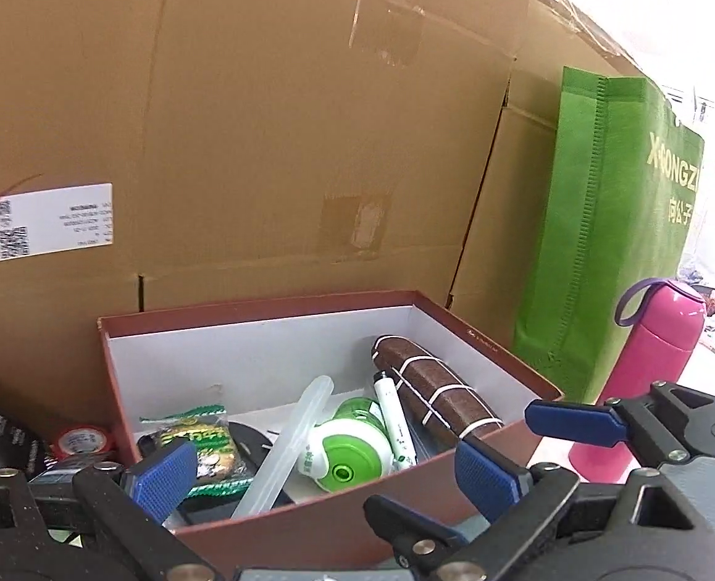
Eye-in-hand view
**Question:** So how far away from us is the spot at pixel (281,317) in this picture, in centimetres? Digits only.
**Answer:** 36.3

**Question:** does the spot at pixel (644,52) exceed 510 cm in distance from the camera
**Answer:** Nope.

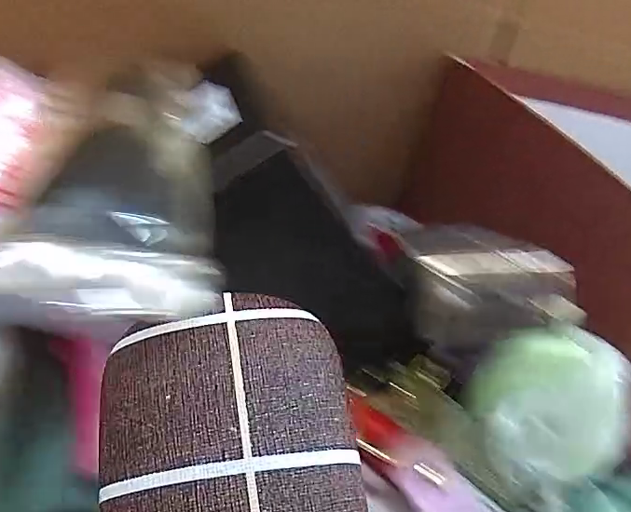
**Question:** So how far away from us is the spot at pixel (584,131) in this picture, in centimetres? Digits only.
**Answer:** 40.3

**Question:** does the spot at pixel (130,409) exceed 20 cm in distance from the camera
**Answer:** Nope.

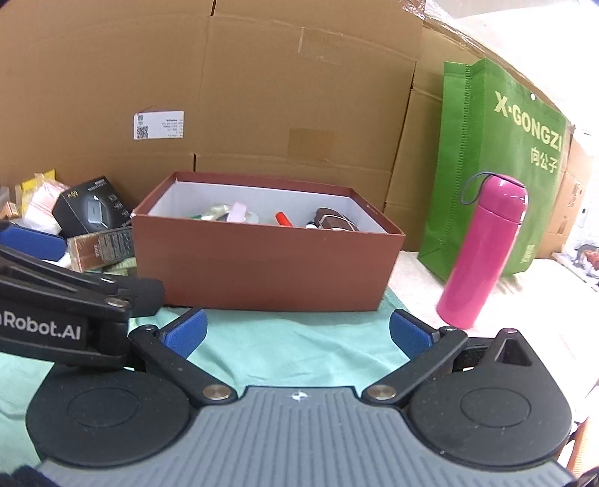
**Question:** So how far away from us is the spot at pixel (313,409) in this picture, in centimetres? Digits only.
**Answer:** 5.2

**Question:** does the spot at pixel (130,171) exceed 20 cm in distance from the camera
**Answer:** Yep.

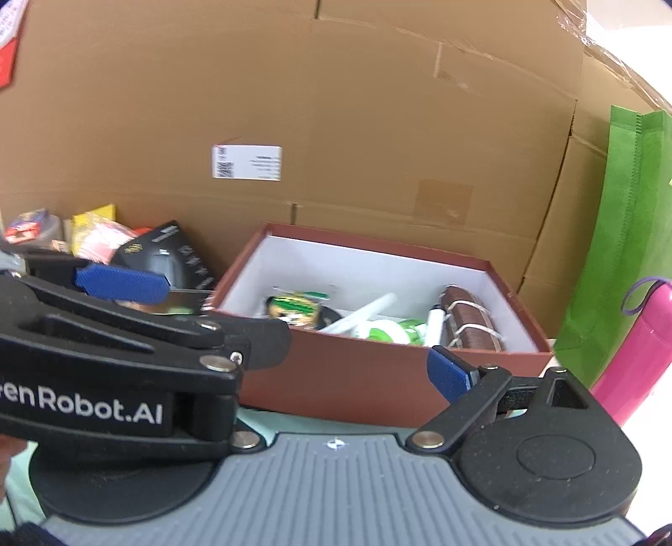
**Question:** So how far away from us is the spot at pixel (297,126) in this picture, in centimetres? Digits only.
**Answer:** 30.4

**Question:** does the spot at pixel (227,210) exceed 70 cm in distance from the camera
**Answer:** Nope.

